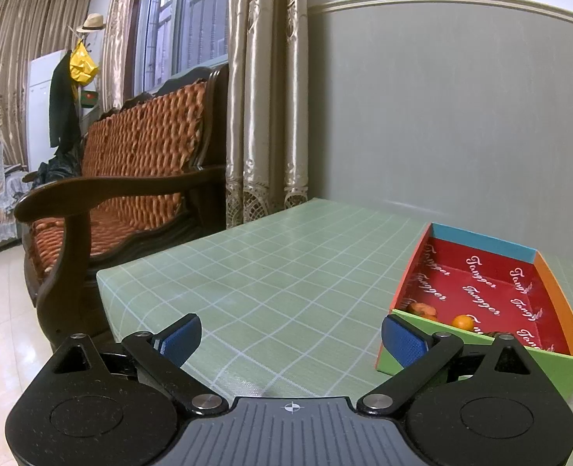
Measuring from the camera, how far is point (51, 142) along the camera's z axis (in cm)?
146.6

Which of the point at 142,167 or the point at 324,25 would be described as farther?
the point at 142,167

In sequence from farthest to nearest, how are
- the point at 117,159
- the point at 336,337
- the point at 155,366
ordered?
the point at 117,159
the point at 336,337
the point at 155,366

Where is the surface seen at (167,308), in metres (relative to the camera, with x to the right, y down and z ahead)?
(-0.113, 0.070, 0.254)

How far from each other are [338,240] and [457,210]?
310 mm

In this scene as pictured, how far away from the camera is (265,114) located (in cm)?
64.4

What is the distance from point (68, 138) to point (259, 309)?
6.863 feet

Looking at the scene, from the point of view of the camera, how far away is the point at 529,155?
409 millimetres

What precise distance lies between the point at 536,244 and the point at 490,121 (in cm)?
26.6

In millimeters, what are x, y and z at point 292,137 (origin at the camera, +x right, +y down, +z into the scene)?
(13, -227, 673)

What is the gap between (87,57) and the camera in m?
1.48

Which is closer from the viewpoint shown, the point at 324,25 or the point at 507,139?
the point at 507,139

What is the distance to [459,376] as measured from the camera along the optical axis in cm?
7.8

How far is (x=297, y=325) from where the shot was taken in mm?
241

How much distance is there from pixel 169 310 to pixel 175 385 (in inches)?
8.15

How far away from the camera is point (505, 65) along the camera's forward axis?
1.270 feet

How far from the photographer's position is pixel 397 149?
1.965ft

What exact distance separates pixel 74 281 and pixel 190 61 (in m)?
1.17

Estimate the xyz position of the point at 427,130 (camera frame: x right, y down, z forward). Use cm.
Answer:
(29.9, -22.3, 54.3)

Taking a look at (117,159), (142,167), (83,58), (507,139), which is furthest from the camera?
(83,58)

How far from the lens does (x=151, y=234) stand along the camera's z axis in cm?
69.6

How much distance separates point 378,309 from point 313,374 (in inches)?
4.24
